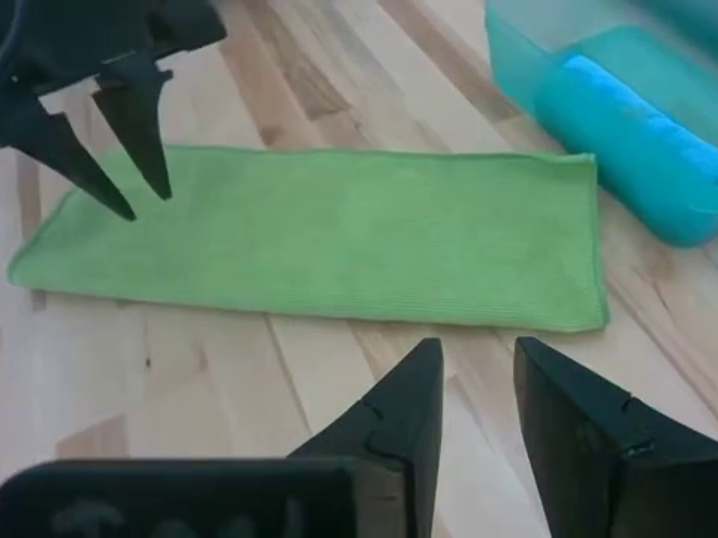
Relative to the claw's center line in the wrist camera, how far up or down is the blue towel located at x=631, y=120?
37 mm up.
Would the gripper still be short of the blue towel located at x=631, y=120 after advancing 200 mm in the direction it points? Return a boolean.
True
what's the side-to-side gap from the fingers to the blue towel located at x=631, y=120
127 mm to the right.
